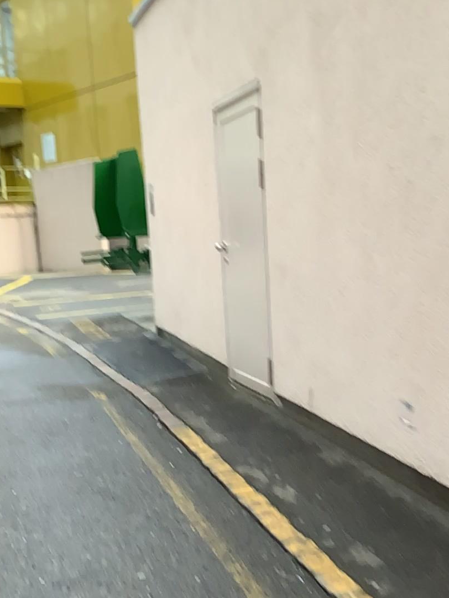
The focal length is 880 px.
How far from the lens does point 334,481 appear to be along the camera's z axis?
176 inches

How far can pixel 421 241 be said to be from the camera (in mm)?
3851

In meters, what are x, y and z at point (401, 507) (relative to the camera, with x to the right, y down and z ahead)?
(0.82, 0.96, 4.01)

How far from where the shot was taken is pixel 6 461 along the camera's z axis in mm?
4824

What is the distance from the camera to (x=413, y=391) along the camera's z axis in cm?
402

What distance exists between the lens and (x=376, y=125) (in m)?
4.19

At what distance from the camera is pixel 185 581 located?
331 centimetres

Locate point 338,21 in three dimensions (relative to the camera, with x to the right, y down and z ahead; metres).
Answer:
(0.57, -1.36, 4.49)

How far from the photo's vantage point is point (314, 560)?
11.3 feet

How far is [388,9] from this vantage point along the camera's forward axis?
3.99 m

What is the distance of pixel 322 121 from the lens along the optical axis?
479cm

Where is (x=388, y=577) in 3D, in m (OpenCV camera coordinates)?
(0.62, 1.04, 3.23)
